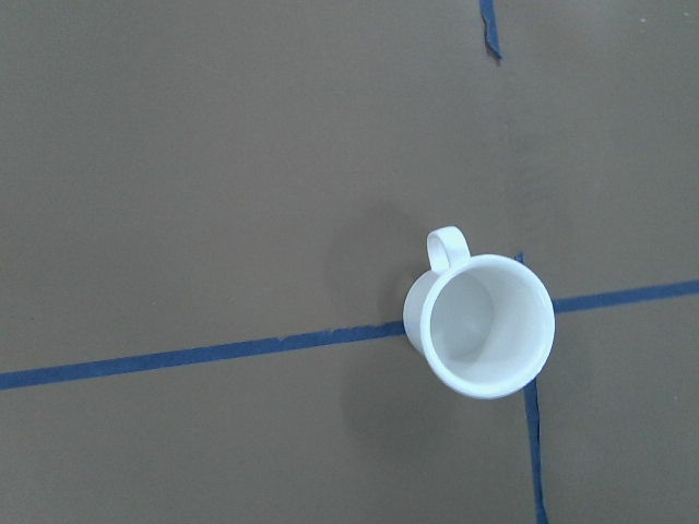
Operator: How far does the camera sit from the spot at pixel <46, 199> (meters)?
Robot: 0.324 m.
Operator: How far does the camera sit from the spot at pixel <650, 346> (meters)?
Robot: 0.378 m.
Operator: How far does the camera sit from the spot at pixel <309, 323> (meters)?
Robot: 0.345 m.
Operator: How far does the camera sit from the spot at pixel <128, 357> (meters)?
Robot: 0.329 m.
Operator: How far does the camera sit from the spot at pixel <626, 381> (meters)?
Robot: 0.375 m.
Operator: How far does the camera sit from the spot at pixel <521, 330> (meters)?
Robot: 0.318 m.
